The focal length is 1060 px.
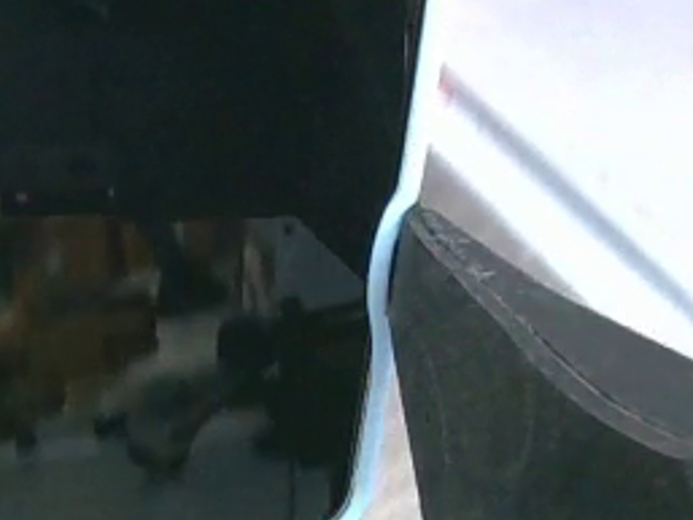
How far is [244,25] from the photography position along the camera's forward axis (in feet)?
0.41

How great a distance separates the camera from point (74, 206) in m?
0.14

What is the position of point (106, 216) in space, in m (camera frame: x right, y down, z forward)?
(-0.031, -0.005, 0.137)

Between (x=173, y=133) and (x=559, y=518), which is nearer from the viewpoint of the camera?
(x=559, y=518)

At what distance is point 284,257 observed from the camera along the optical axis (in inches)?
5.70

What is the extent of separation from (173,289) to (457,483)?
0.04 m

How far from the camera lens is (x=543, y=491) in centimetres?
9.9

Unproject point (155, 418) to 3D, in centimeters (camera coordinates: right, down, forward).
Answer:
(-2.8, 2.3, 15.5)

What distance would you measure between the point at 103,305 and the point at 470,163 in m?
0.25

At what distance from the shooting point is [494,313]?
110 mm

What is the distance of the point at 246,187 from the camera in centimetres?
13.8

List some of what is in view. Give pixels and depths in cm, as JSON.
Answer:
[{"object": "phone", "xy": [141, 4], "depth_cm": 12.2}]

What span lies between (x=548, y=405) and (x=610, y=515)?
12 millimetres

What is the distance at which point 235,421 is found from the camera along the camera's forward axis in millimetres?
158

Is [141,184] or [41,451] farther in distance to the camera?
[41,451]

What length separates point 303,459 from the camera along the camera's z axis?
0.16 m

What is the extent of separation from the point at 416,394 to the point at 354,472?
0.108 ft

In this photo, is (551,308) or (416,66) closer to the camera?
(551,308)
